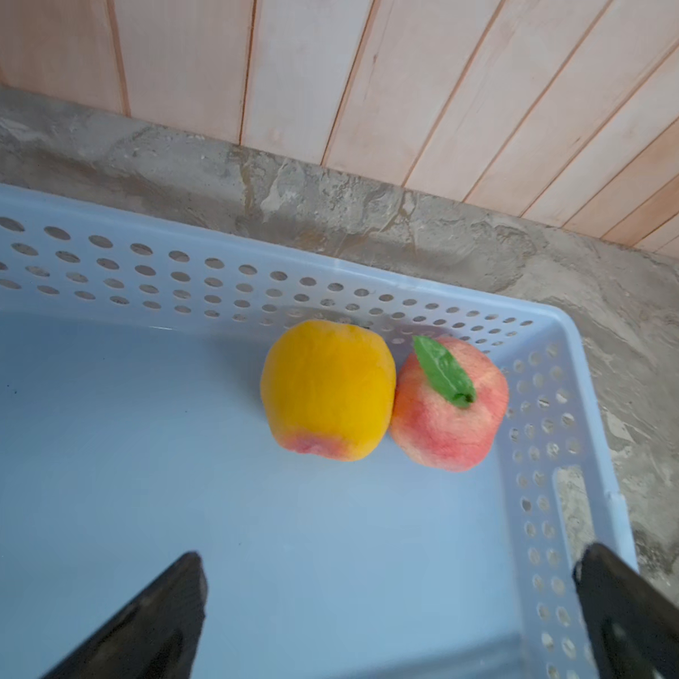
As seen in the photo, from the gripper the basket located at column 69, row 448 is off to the left.
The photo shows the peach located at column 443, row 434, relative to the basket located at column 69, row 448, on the right.
